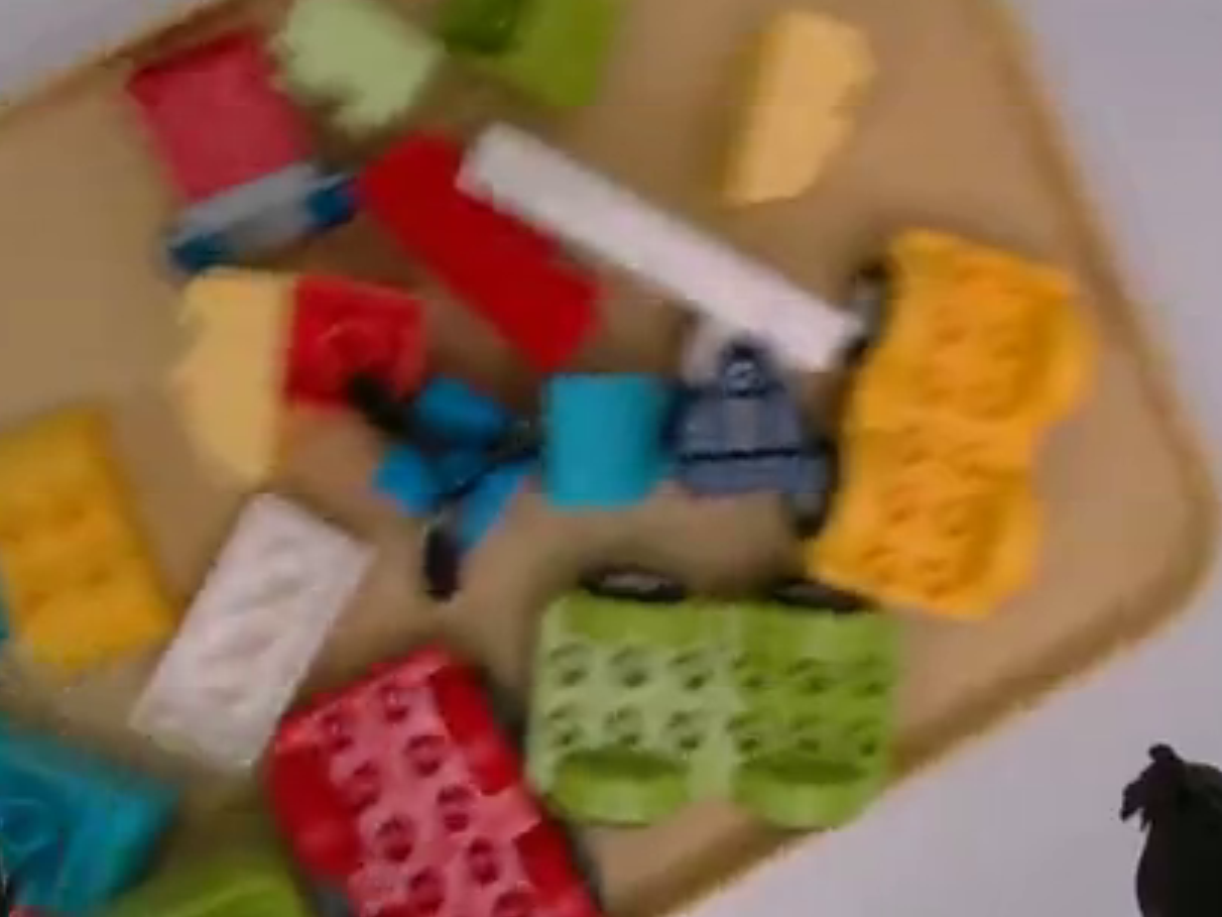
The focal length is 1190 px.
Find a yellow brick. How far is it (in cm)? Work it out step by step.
Location: (62, 543)
Edges: (17, 427), (116, 662)
Size in pixels = √((116 - 17)² + (662 - 427)²) = 255 px
Real size ≈ 6.4 cm
Depth = focal length × real size / size in pixels = 1190 × 6.4 / 255 = 29.9 cm
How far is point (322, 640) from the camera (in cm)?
30.0
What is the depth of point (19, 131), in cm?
29.8
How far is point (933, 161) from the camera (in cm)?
32.7
